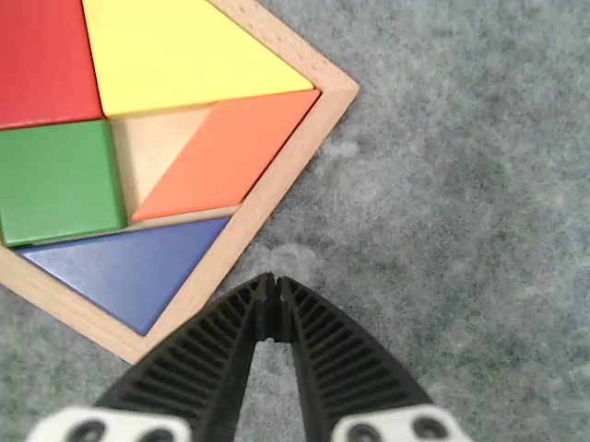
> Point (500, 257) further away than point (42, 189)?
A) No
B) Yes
B
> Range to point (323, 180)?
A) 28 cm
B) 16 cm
B
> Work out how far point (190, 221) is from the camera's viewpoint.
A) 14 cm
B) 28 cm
A
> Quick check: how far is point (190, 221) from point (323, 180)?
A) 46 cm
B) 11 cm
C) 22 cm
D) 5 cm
D
